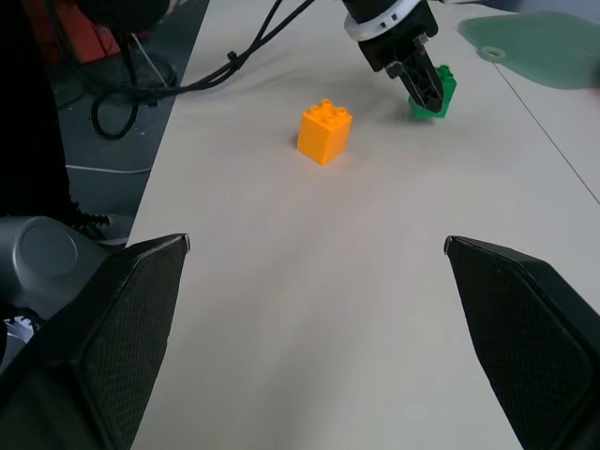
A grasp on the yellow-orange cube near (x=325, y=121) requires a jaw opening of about 4.0 cm.
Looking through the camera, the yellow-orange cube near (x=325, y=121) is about 29.5 cm away.
